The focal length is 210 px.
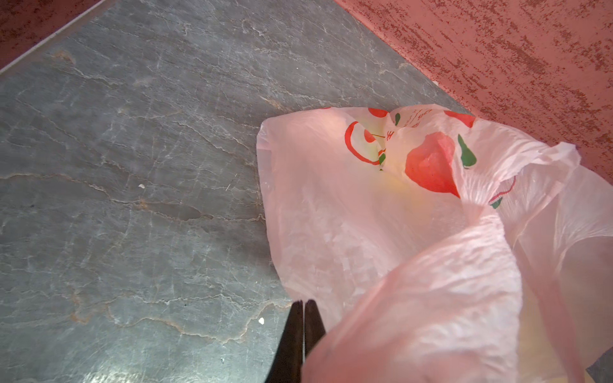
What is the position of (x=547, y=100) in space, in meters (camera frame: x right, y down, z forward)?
(0.545, -0.189, 0.481)

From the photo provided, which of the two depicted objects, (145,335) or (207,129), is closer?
(145,335)

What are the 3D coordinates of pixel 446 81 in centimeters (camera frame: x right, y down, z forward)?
(35.0, -24.9, 52.7)

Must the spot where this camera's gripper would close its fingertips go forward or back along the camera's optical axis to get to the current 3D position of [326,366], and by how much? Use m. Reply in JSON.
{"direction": "back", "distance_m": 0.033}

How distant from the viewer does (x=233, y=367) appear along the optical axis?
0.719 ft

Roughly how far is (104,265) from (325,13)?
1.698 ft

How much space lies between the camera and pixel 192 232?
240 millimetres

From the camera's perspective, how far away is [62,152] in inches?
8.53

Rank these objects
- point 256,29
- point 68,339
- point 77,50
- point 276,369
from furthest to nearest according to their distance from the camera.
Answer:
point 256,29 > point 77,50 > point 68,339 > point 276,369

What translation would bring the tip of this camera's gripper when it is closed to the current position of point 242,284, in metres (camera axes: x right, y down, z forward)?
(-0.069, 0.049, 0.149)

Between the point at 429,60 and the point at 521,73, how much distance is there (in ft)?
0.604

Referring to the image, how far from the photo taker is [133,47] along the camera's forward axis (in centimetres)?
27.3

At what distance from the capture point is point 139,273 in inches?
8.39

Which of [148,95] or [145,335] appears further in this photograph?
[148,95]

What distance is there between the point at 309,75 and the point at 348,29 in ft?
0.562

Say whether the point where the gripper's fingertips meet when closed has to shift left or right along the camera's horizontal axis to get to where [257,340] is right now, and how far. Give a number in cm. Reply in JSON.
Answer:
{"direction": "left", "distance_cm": 5.0}

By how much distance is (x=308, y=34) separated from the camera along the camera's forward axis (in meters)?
0.398

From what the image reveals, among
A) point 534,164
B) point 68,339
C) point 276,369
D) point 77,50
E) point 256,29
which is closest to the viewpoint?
point 276,369

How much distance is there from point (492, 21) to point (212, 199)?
1.923ft

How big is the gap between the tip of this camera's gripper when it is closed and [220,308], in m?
0.175

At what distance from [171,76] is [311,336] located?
328 millimetres

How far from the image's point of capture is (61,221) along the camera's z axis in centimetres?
20.2

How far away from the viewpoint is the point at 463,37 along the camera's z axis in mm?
447

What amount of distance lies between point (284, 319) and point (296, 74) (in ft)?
1.113

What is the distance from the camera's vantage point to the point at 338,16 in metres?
0.447

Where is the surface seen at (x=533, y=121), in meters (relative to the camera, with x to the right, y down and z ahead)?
(0.564, -0.158, 0.528)

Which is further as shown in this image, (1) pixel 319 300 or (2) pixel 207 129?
(2) pixel 207 129
